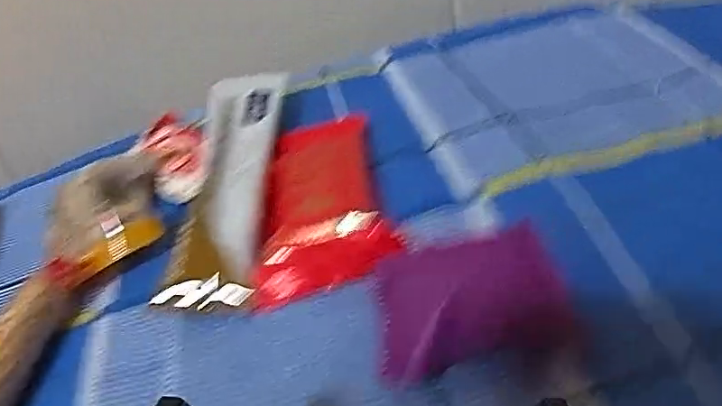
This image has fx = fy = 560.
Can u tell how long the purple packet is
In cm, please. about 5.8 centimeters
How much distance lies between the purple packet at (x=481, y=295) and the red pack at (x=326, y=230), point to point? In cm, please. about 7.6 centimeters
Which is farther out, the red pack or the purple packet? the red pack
